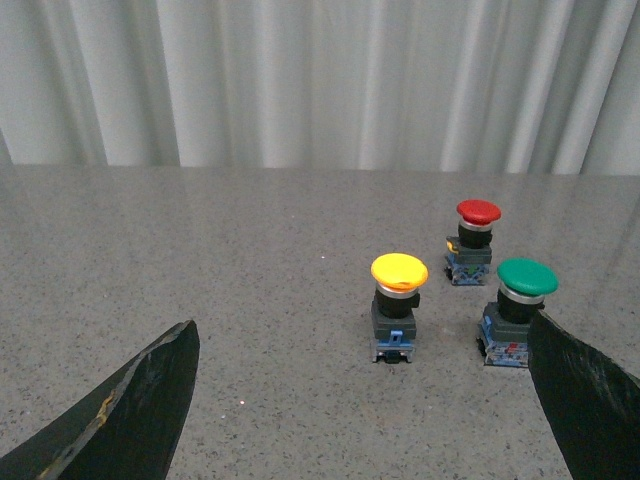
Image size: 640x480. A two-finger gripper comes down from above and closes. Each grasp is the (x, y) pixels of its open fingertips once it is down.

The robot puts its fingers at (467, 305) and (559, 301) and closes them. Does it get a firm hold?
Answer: Yes

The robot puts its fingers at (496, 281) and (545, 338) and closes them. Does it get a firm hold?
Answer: Yes

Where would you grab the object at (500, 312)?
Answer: [[473, 293], [564, 322]]

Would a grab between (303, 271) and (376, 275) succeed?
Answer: No

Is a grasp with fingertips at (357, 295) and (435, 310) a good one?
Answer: Yes

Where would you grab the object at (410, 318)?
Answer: [[354, 303], [436, 303]]

